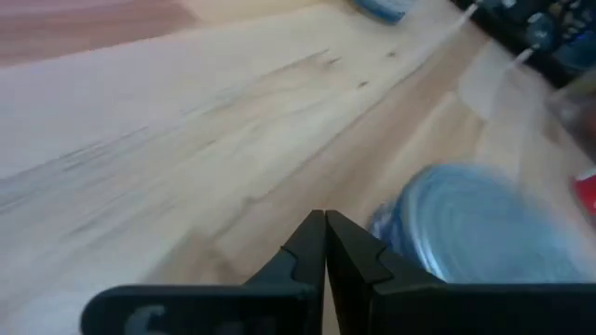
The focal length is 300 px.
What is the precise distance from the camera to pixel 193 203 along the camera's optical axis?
11.2cm

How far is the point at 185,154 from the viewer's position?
12.3 cm

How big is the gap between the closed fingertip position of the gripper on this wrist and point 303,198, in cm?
2.9

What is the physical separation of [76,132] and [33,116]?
0.014 metres

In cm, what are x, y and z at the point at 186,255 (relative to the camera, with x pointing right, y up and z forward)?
(-3.8, -2.9, 10.1)

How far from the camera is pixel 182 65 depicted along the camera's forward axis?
0.150 m

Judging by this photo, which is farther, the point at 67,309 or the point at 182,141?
the point at 182,141

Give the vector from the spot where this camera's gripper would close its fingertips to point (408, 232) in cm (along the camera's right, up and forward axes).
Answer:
(3.0, -0.4, 0.2)

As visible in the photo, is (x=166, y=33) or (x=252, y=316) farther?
(x=166, y=33)

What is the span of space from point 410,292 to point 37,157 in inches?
4.62

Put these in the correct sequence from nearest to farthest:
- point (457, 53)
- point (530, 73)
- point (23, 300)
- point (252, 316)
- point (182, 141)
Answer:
point (252, 316)
point (23, 300)
point (182, 141)
point (457, 53)
point (530, 73)

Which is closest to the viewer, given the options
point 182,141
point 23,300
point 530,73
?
point 23,300

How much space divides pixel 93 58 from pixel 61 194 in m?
0.067

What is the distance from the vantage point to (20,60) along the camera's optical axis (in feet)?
0.374

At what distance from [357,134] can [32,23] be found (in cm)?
16.1

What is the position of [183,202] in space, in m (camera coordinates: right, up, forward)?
(-0.043, -0.012, 0.111)

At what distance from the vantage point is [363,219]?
145 mm

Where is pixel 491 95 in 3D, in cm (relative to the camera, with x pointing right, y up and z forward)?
(20.8, 8.2, 32.6)

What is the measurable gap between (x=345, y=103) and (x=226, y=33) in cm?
8.4

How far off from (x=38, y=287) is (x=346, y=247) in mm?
83

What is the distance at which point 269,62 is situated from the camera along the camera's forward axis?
0.182 metres

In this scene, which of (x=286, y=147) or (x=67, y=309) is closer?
(x=67, y=309)

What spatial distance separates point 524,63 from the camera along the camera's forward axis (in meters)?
0.472

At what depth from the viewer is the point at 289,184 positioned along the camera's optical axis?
137mm

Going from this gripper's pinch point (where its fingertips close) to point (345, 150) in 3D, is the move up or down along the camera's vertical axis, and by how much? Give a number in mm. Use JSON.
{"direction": "up", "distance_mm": 30}

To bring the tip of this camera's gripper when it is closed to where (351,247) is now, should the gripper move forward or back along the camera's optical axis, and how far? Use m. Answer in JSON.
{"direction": "back", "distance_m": 0.034}

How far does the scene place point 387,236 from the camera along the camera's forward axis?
125 mm
